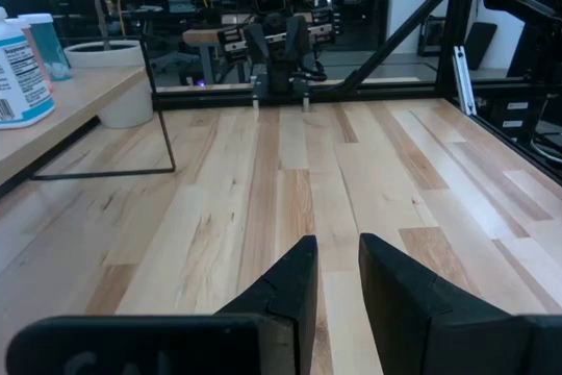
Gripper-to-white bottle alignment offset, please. 21.4 centimeters left; 3.3 centimeters up.
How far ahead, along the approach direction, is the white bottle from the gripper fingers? 14.1 centimeters.
